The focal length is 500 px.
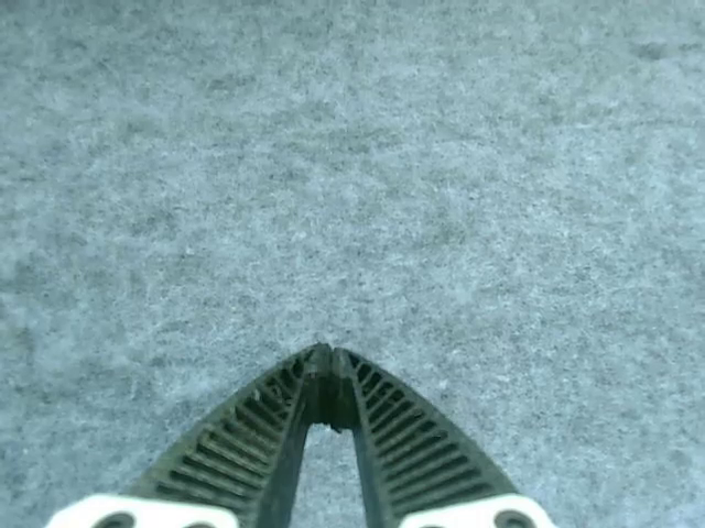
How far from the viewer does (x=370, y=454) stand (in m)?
0.09

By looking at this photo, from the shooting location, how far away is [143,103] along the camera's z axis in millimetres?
188

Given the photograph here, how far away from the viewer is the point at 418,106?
0.20m

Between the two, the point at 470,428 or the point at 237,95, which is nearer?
the point at 470,428

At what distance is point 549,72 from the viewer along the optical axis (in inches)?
8.08

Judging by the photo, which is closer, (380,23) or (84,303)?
(84,303)

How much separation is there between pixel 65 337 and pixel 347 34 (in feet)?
0.51

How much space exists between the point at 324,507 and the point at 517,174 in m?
0.13

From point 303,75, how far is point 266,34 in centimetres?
2.6

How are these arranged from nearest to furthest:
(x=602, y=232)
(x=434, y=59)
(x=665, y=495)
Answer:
(x=665, y=495) → (x=602, y=232) → (x=434, y=59)

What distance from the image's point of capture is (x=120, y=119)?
0.18m

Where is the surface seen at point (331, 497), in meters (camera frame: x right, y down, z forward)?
(-0.010, 0.067, 0.144)

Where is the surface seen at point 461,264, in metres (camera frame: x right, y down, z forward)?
(0.033, 0.000, 0.171)

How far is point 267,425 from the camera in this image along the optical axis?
0.10m

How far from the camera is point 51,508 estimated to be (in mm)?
138

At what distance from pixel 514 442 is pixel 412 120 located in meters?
0.12

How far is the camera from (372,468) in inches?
3.42

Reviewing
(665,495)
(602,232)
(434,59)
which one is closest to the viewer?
(665,495)

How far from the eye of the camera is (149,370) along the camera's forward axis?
0.501 feet

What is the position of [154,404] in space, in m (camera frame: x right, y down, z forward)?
(-0.063, 0.042, 0.149)

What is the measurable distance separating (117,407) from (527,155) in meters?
0.16

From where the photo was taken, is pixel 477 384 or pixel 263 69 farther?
pixel 263 69

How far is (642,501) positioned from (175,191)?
179 millimetres
